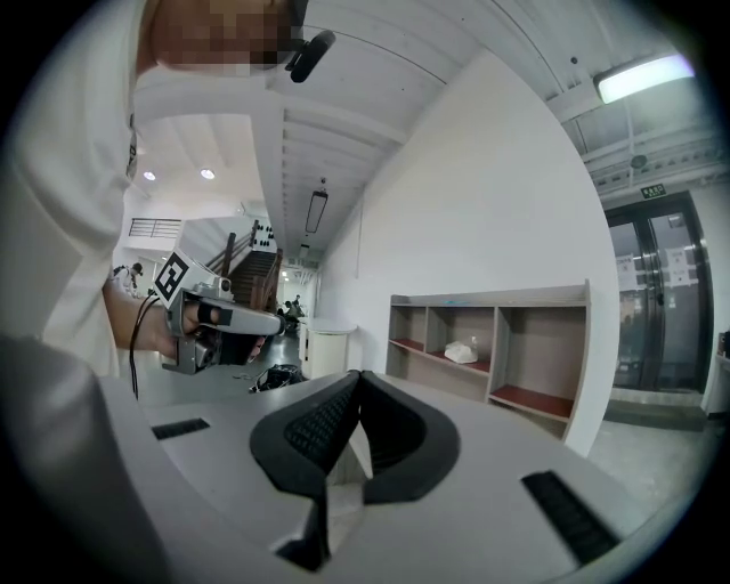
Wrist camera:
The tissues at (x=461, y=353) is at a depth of 21.7in.
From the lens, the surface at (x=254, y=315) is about 7.6in away.
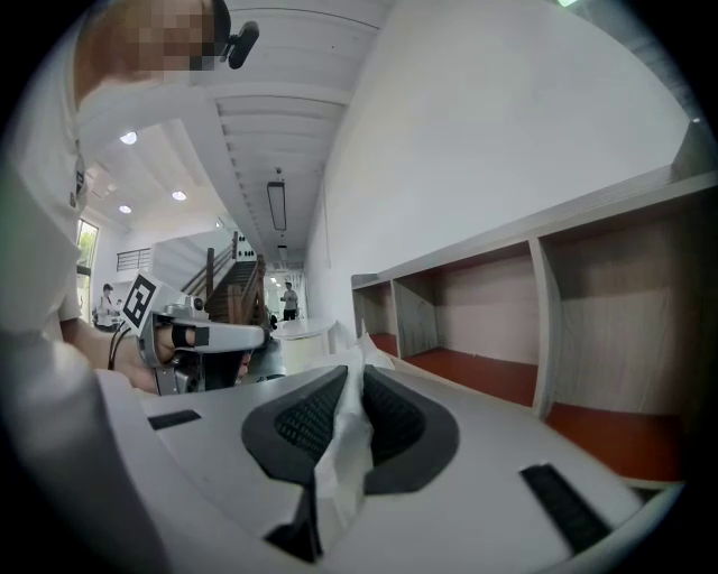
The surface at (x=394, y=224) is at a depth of 25.0in.
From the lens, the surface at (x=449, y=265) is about 11.6in away.
